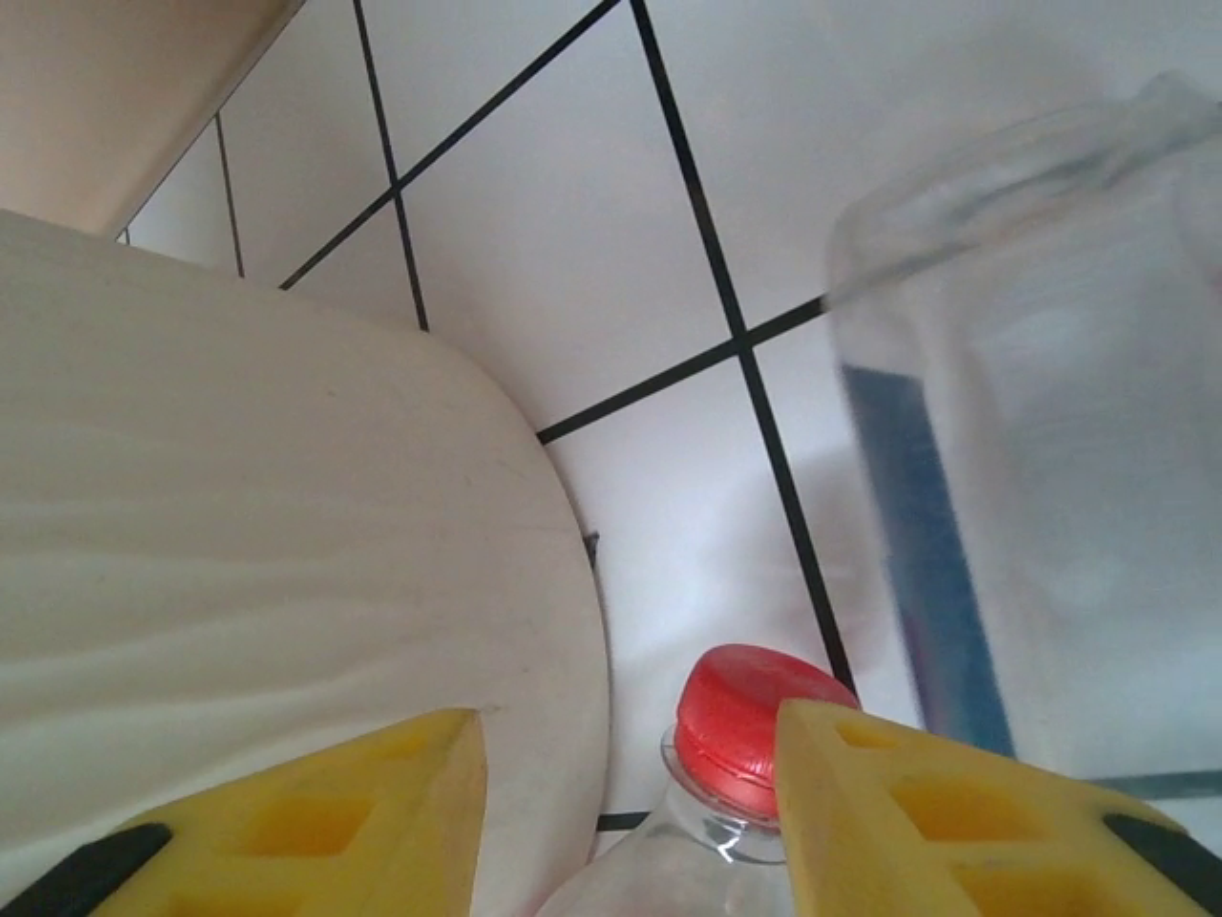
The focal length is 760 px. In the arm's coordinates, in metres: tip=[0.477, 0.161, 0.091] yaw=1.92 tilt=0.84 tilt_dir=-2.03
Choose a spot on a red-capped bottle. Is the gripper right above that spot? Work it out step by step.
Red-capped bottle: at (715, 765)
Where the gripper would land: (757, 698)
Error right in the image: about -0.005 m
Error up in the image: about -0.010 m
Image right, in the arm's axes = (cos(yaw), sin(yaw)) = (cos(1.92), sin(1.92)) = (-0.342, 0.940)
Image up, in the arm's axes = (-sin(yaw), cos(yaw)) = (-0.940, -0.342)
Move = error right * image right + error up * image up = -0.005 * (-0.342, 0.940) + (-0.010) * (-0.940, -0.342) = (0.011, -0.001) m
Goal = tip + move = (0.477, 0.161) + (0.011, -0.001) = (0.488, 0.160) m
Distance to move = sqrt(0.011^2 + (-0.001)^2) = 0.011 m
Lined up (within 0.02 m)? 0.011 < 0.02, so yes
